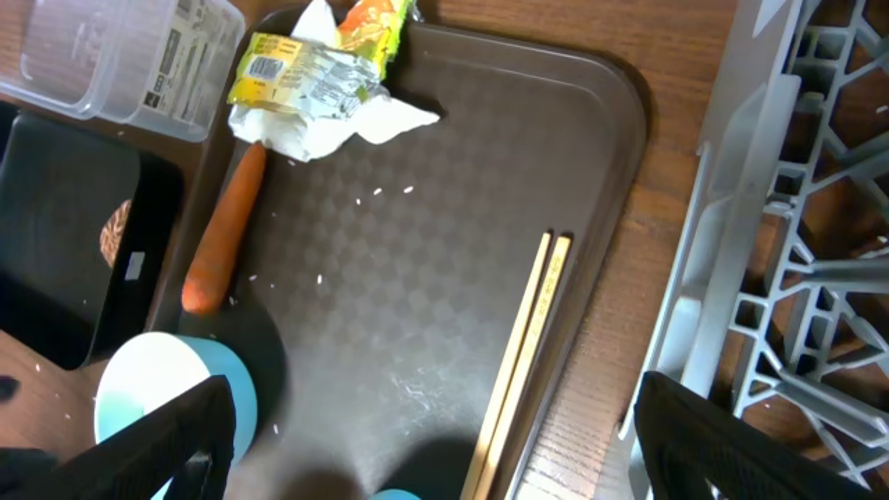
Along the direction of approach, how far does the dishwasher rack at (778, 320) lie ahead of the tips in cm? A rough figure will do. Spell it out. Eleven centimetres
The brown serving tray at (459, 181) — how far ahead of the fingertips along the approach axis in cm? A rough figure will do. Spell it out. Twenty-one centimetres
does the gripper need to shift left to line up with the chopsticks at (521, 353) No
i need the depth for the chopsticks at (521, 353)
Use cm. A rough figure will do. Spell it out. Twenty-six centimetres
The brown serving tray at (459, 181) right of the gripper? Yes
